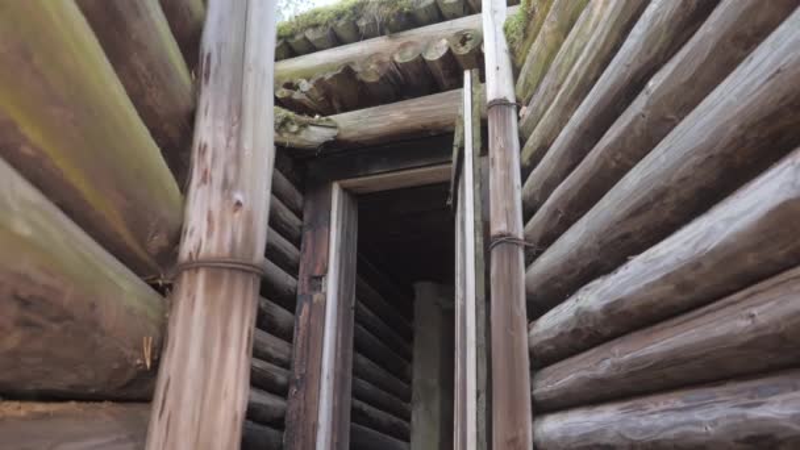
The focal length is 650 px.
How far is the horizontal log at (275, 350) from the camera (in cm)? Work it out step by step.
Endpoints: (253, 341), (291, 356)
Actual size ≈ 26.5 cm
Size in pixels = √((291 − 253)² + (356 − 341)²) = 41 px
Depth = focal length × actual size / size in pixels = 650 × 26.5 / 41 = 420.1 cm
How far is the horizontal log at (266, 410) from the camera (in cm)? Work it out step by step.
Endpoints: (248, 402), (285, 413)
Actual size ≈ 24.2 cm
Size in pixels = √((285 − 248)² + (413 − 402)²) = 39 px
Depth = focal length × actual size / size in pixels = 650 × 24.2 / 39 = 403.3 cm
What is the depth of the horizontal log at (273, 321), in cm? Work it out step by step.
Endpoints: (260, 296), (290, 341)
Actual size ≈ 35.5 cm
Size in pixels = √((290 − 260)² + (341 − 296)²) = 54 px
Depth = focal length × actual size / size in pixels = 650 × 35.5 / 54 = 427.3 cm
